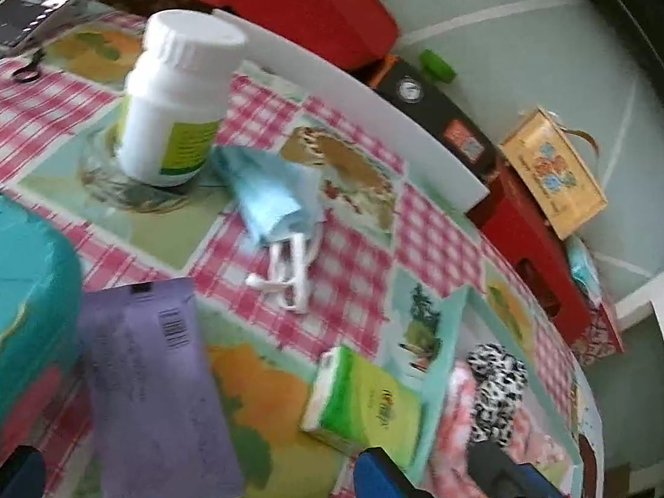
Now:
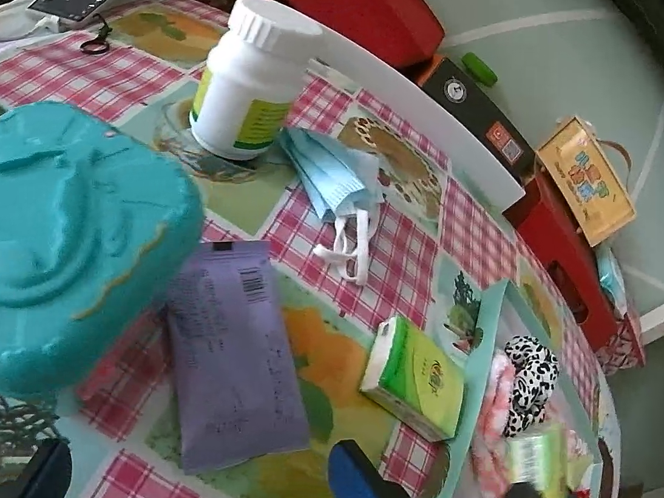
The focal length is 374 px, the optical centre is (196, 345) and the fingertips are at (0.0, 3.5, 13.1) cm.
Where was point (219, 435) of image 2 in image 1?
[140, 492]
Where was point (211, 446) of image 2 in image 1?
out of view
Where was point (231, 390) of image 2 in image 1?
[151, 444]
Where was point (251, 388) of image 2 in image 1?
[173, 442]
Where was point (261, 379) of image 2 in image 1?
[183, 431]
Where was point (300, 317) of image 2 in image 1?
[231, 356]
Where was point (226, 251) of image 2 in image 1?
[145, 293]
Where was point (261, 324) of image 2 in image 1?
[183, 371]
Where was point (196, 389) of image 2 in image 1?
[114, 446]
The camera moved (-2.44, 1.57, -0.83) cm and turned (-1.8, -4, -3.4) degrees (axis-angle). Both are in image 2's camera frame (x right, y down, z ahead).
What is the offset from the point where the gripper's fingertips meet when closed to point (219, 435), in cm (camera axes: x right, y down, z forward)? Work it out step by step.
Same point in image 1: (140, 492)
Lens distortion: small
Without the rotation = (140, 492) rotated by (1.8, 4, 3.4) degrees = (159, 475)
Disparity in x = 159 - 219 = -60 px
Pixels from centre = 159 - 196 = -37 px
Depth = (focal length * move right - pixels from centre * move ahead) / disparity = (374 * (-2.44) - (-37) * (-0.83)) / (-60) = (-912.56 - 30.71) / (-60) = -943.27 / (-60) = 15.7 cm
Right of the camera = (x - centre x) * depth / focal length = (219 - 196) * 15.7 / 374 = 1.0 cm
Down from the camera = (y - centre y) * depth / focal length = (435 - 345) * 15.7 / 374 = 3.8 cm
Offset = (right, down, depth) - fingertips = (1.0, 3.8, 15.7) - (0.0, 3.5, 13.1) = (1.0, 0.3, 2.6) cm
Would the fingertips close on that exact spot? no
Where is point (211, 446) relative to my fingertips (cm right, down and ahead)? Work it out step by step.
Same point in image 1: out of view, so can't triangulate
Depth by eye ~ 14.7 cm
Right of the camera = (x - centre x) * depth / focal length = (211 - 196) * 14.7 / 374 = 0.6 cm
Down from the camera = (y - centre y) * depth / focal length = (446 - 345) * 14.7 / 374 = 4.0 cm
Offset = (right, down, depth) - fingertips = (0.6, 4.0, 14.7) - (0.0, 3.5, 13.1) = (0.6, 0.5, 1.6) cm
Would the fingertips close on that exact spot? maybe
